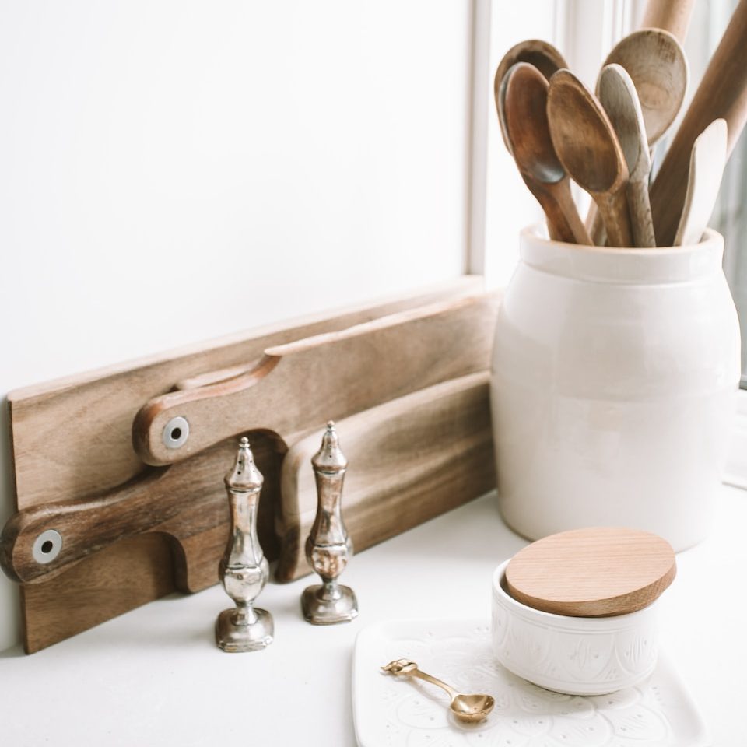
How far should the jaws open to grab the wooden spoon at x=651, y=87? approximately 6.1cm
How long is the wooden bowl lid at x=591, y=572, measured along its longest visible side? approximately 10.4cm
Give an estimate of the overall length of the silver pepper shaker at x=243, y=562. approximately 13.7cm
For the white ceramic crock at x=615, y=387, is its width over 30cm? no
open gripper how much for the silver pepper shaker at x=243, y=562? approximately 3.0cm
